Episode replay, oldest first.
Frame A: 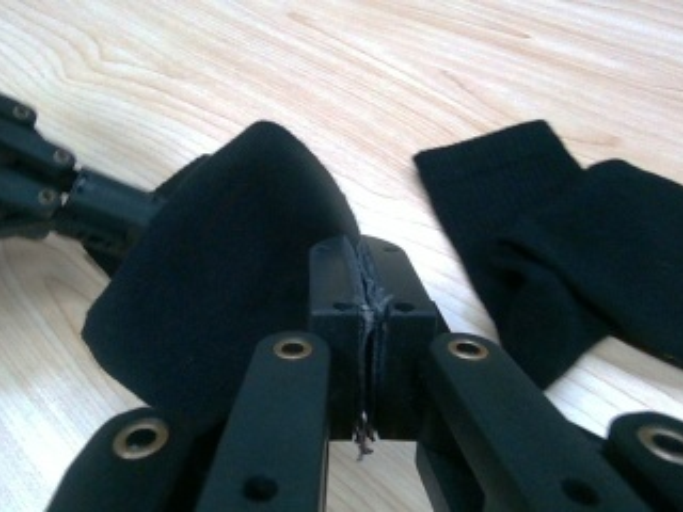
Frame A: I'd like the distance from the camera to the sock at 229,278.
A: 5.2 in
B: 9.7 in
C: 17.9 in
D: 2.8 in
A
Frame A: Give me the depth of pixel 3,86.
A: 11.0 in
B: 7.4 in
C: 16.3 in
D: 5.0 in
A
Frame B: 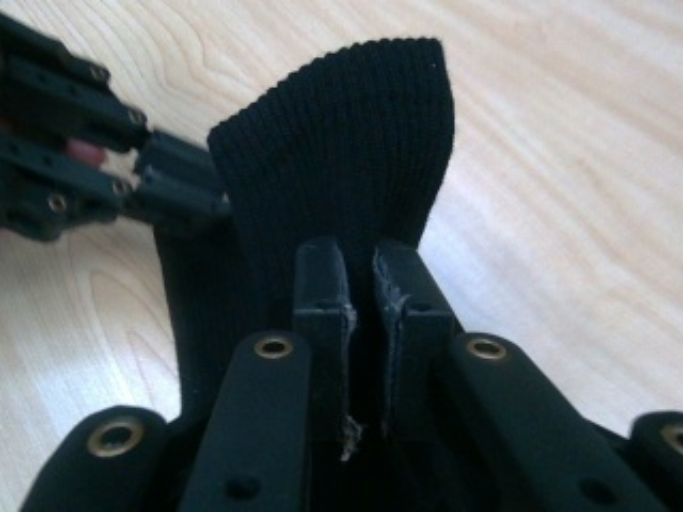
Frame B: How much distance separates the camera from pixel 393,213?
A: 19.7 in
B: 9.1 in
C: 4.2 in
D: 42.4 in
C
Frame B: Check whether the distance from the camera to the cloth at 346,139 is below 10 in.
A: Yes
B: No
A
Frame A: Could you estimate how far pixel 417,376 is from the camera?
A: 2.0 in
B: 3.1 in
B
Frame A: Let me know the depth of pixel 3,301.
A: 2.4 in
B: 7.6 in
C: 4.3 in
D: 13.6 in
B
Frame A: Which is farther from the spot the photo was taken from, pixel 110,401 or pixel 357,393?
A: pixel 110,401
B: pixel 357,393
A
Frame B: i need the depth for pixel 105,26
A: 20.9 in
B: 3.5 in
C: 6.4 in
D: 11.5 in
D
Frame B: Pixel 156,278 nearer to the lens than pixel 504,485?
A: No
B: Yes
A
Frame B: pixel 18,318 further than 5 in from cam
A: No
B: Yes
B
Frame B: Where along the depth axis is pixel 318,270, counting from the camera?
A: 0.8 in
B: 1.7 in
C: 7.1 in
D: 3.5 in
D
